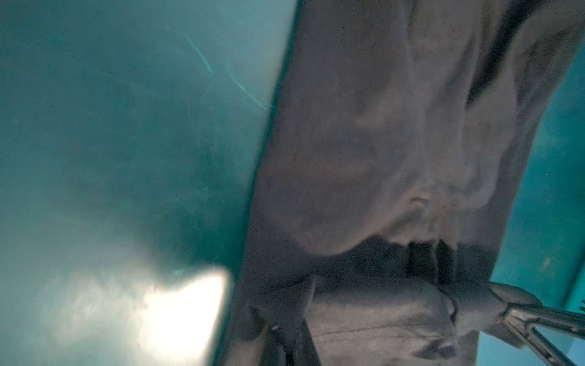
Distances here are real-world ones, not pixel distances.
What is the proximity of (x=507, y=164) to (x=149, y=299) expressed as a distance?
29.4cm

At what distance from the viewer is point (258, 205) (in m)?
0.109

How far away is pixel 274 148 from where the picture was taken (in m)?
0.106

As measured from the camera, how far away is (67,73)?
7.5 cm

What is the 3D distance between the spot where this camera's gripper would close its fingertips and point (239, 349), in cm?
4.9

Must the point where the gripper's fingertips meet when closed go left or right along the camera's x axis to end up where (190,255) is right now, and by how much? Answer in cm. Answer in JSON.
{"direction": "left", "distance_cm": 5.0}

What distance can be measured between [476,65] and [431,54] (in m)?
0.053

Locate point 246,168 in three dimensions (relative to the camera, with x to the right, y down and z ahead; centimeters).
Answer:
(-2.2, -0.9, 10.5)

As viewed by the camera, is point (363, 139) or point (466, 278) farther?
point (466, 278)

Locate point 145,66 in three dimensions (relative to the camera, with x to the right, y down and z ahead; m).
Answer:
(-0.059, -0.046, 0.083)

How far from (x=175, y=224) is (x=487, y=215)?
0.258 meters

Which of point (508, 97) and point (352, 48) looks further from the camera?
point (508, 97)

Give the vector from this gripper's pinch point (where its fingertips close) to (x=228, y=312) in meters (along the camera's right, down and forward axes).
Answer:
(-0.035, 0.016, 0.023)

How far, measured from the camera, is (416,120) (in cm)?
12.3

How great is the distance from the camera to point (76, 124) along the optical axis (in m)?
0.078

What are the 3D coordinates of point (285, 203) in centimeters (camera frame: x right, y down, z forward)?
(-0.3, 0.8, 11.2)

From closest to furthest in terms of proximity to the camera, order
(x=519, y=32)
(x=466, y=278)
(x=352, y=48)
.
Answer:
1. (x=352, y=48)
2. (x=519, y=32)
3. (x=466, y=278)

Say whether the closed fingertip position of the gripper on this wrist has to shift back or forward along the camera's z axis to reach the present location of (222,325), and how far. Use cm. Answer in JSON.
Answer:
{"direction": "forward", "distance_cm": 2.4}

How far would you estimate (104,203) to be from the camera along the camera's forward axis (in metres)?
0.086

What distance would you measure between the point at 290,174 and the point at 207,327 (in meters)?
0.092

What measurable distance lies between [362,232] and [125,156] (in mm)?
128

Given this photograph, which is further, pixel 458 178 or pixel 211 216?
pixel 458 178

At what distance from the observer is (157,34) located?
82mm

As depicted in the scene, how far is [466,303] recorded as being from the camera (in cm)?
14.6

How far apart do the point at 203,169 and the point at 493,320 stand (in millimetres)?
229

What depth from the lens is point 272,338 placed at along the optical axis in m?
0.072

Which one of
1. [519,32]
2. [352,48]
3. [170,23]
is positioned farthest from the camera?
[519,32]
